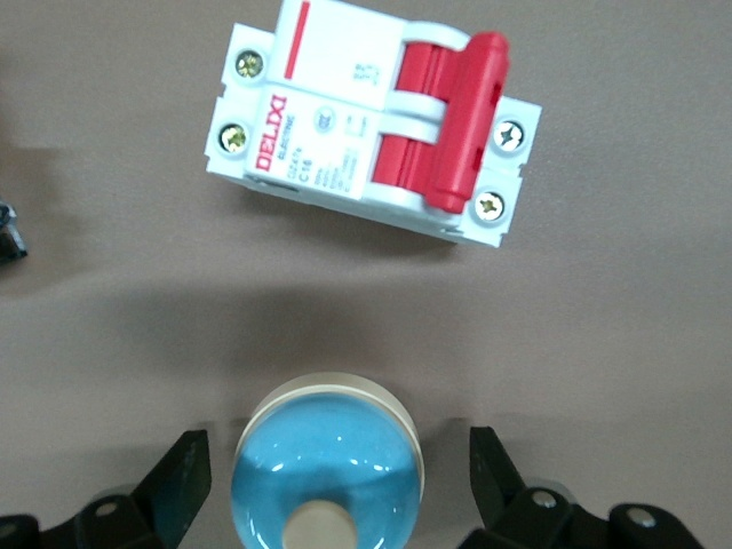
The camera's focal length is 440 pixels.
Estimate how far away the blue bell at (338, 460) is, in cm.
13.4
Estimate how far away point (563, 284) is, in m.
0.151
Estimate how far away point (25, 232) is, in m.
0.148
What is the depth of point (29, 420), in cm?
15.4
